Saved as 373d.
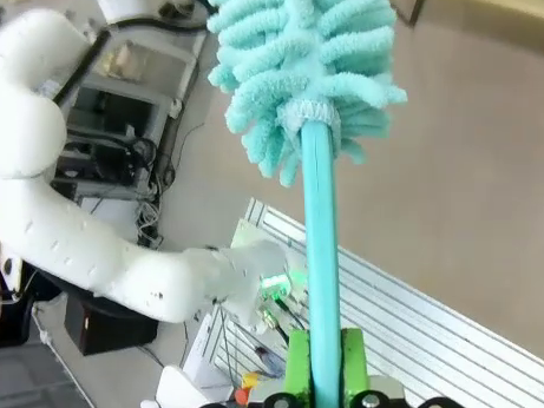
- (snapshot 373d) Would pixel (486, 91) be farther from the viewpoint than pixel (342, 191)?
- no
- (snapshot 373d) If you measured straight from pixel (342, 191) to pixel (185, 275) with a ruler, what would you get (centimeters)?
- 30.4 centimeters
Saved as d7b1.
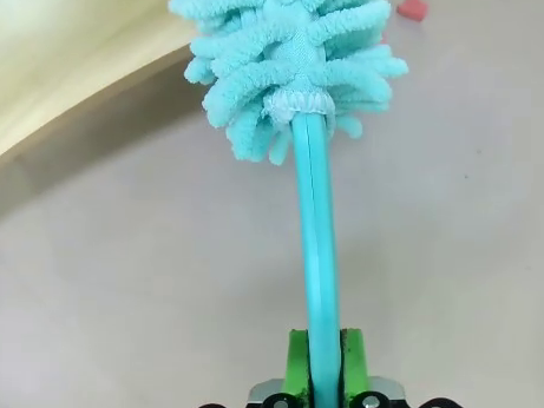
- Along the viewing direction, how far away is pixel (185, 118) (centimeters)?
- 36.9 centimeters
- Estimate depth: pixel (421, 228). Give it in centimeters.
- 32.5 centimeters
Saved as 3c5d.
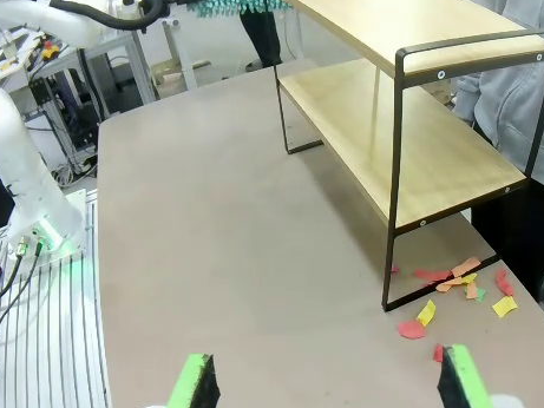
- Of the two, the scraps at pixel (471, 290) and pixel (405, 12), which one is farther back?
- the scraps at pixel (471, 290)
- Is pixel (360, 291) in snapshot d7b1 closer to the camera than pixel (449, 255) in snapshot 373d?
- yes
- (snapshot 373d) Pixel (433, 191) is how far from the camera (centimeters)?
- 63.0 centimeters
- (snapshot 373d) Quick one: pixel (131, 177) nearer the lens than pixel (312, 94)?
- no
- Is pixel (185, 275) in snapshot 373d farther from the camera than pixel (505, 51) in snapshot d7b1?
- yes
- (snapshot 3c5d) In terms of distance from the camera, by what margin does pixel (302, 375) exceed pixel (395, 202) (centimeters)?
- 10.1 centimeters
